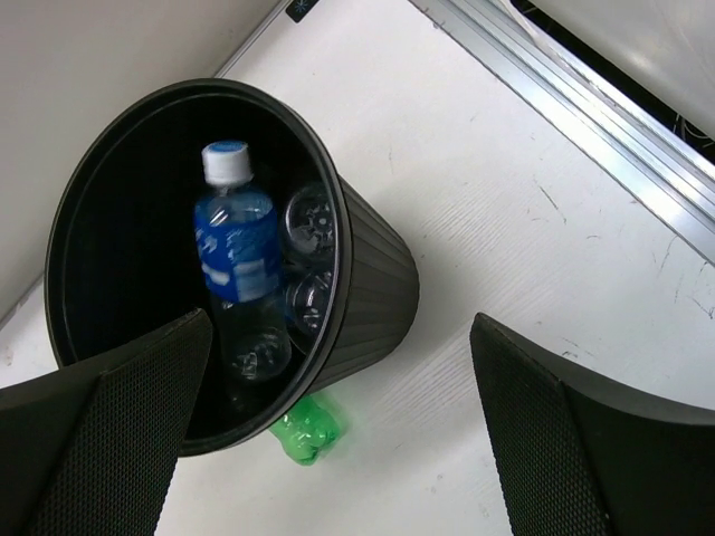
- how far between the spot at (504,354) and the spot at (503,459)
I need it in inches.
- Around 1.1 in.
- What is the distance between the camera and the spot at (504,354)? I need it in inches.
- Around 4.6 in.
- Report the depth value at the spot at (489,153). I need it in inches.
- Around 18.6 in.
